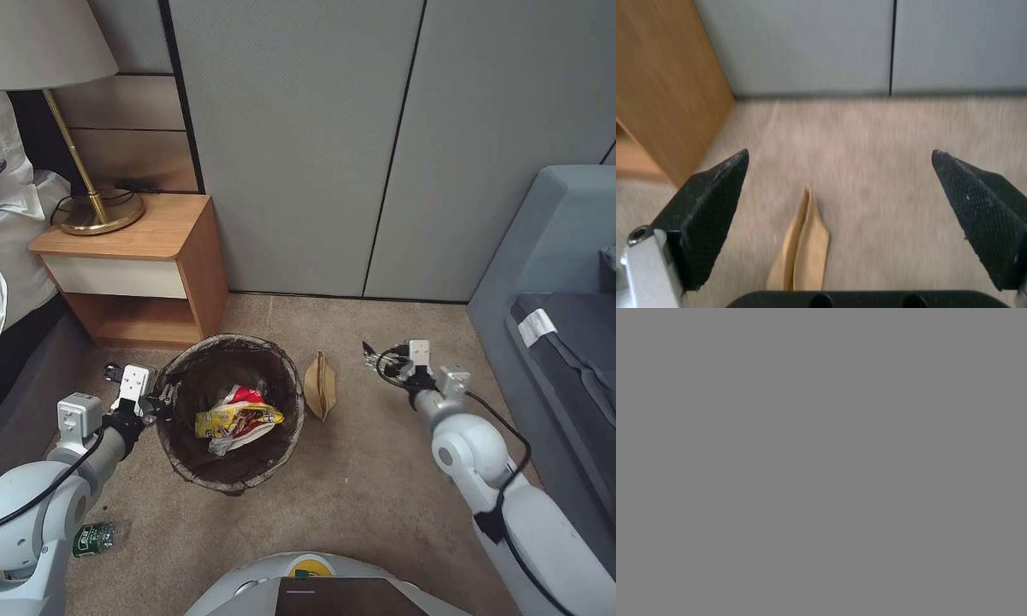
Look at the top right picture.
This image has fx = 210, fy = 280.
- range to the brown paper bag located at column 802, row 252 (centimeters): 40
- measured depth of point column 707, row 56 (centimeters): 64
- point column 662, row 193 camera depth (centimeters): 59
